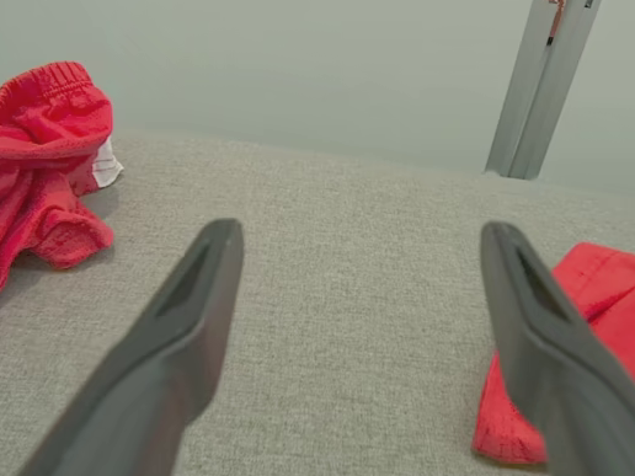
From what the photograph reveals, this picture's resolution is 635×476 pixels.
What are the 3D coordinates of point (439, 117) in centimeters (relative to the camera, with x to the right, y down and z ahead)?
(15.8, -15.5, 76.1)

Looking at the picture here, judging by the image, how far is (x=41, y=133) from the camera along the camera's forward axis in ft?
1.097

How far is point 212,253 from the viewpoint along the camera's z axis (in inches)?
3.75

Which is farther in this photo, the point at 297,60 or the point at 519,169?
the point at 519,169

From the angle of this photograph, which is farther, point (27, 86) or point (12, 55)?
point (12, 55)

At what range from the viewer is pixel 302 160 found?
1.499 ft

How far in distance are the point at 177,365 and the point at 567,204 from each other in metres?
0.416

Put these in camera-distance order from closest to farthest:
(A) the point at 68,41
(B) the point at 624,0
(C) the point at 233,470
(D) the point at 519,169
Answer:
(C) the point at 233,470, (B) the point at 624,0, (A) the point at 68,41, (D) the point at 519,169

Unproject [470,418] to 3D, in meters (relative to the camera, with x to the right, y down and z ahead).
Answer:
(0.065, 0.076, 0.255)

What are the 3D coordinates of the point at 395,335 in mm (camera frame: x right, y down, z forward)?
(38, 46, 290)

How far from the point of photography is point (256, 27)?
715 mm

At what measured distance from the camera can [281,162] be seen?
1.466ft

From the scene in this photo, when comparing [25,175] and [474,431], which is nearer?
[474,431]

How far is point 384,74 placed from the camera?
73.6 centimetres

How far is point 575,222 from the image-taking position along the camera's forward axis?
416mm

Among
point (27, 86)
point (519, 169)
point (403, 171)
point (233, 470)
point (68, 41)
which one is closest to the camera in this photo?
point (233, 470)

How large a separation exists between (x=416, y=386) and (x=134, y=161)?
0.844 ft

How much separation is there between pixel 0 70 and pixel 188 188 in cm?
51.8

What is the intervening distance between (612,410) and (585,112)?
76.5 centimetres

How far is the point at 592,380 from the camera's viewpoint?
0.071 metres

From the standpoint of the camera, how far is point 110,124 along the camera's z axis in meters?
0.338

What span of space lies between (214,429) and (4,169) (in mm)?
155

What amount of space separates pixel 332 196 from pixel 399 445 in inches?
7.82
